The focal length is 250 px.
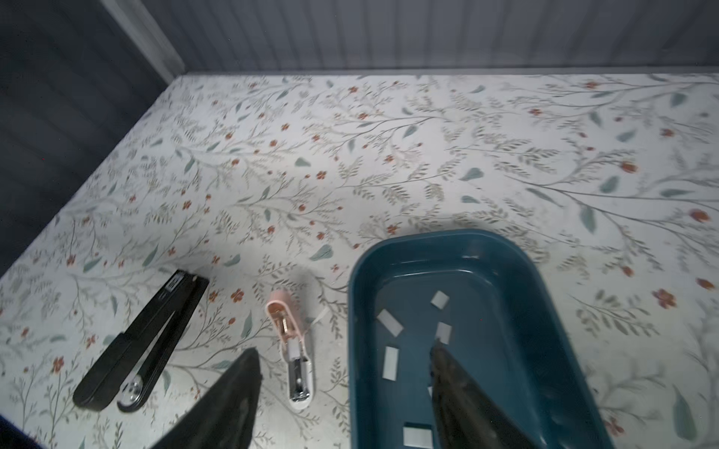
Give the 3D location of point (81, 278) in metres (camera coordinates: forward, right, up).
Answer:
(0.397, -0.417, -0.089)

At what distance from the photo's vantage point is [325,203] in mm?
370

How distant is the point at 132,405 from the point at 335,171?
0.367 m

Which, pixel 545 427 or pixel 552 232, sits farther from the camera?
pixel 552 232

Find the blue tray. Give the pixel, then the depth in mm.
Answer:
(361, 311), 250 mm

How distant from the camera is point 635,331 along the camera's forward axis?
0.231m

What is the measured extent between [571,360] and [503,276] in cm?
8.0

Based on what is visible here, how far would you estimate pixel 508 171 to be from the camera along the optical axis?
33.5 centimetres

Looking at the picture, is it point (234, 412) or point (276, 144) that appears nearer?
point (234, 412)

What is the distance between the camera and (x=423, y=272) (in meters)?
0.289

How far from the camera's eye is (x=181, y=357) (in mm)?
307

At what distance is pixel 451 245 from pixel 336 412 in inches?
7.55

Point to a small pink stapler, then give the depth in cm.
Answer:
[291,341], 26.8 cm

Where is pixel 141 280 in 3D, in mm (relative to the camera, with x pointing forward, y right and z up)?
(373, -302, -86)

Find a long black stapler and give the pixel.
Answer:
[143,338]

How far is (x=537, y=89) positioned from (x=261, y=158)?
458mm

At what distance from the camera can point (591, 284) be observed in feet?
0.836

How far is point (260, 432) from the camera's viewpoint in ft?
0.833

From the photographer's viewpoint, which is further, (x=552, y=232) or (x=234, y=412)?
(x=552, y=232)

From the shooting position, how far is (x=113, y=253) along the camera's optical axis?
1.342 feet
